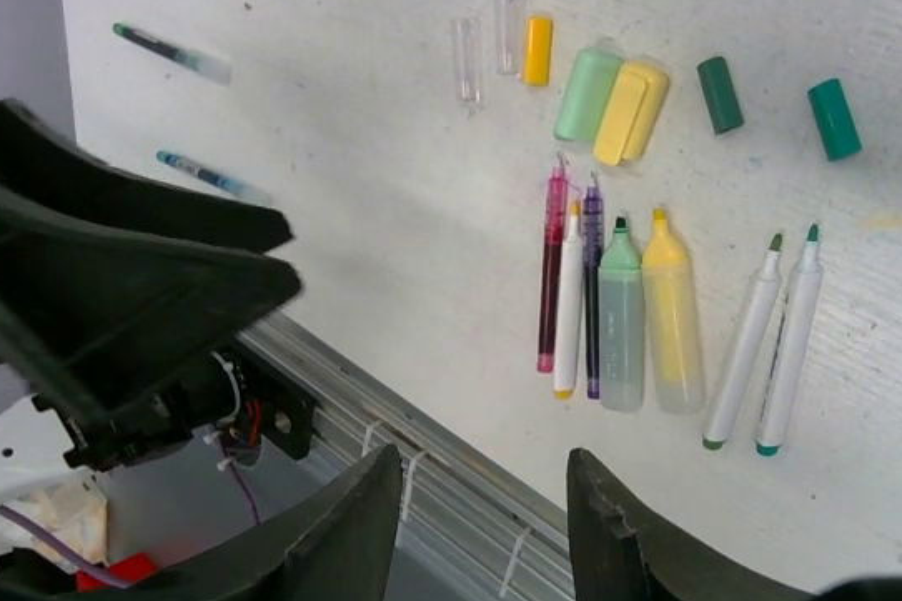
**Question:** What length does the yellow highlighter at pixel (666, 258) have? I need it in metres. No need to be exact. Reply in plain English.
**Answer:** The real-world length of the yellow highlighter at pixel (666, 258) comes to approximately 0.10 metres.

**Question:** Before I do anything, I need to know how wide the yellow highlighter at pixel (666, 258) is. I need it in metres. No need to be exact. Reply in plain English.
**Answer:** The breadth of the yellow highlighter at pixel (666, 258) is about 0.02 metres.

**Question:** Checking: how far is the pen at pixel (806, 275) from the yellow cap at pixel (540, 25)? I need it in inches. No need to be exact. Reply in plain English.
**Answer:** In the real scene, the pen at pixel (806, 275) and the yellow cap at pixel (540, 25) are separated by 7 inches, point to point.

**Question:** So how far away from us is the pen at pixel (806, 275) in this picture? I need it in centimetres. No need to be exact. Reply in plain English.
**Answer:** The camera sees the pen at pixel (806, 275) at a depth of 28 centimetres.

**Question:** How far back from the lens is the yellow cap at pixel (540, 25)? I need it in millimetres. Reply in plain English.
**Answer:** The camera is separated from the yellow cap at pixel (540, 25) by 318 millimetres.

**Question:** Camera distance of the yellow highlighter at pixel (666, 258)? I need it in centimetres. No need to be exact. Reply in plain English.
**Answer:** The yellow highlighter at pixel (666, 258) is at a depth of 31 centimetres.

